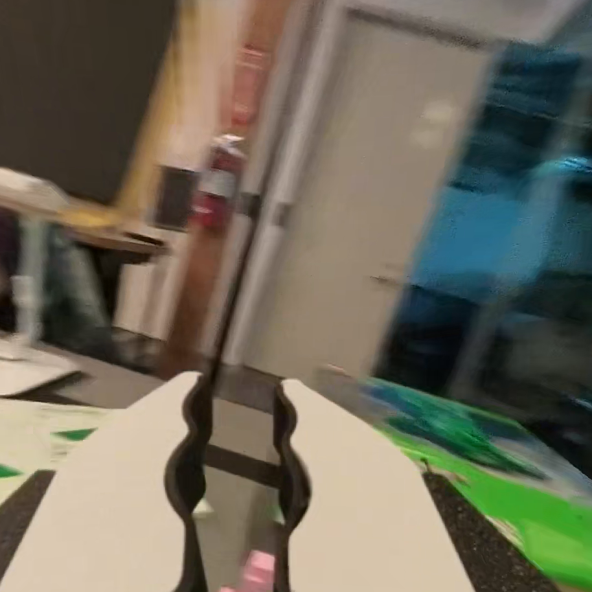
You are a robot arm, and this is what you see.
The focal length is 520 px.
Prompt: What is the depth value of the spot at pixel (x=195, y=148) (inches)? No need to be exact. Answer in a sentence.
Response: In this image, the depth of the spot at pixel (x=195, y=148) is roughly 156 inches.

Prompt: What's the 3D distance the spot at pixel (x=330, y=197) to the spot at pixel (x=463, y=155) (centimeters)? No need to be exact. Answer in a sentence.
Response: Taking depth into account, the spot at pixel (x=330, y=197) and the spot at pixel (x=463, y=155) are 91 centimeters apart.

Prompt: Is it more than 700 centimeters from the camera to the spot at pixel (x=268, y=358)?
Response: nope

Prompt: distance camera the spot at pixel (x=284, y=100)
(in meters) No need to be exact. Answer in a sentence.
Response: The distance between the lens and the spot at pixel (x=284, y=100) is 1.79 meters.

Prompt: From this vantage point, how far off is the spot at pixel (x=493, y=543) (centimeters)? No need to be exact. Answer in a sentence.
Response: Measured from the camera, the spot at pixel (x=493, y=543) is 8 centimeters away.

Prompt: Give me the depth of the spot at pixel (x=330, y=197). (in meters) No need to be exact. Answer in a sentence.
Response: The spot at pixel (x=330, y=197) has a depth from the camera of 3.92 meters.

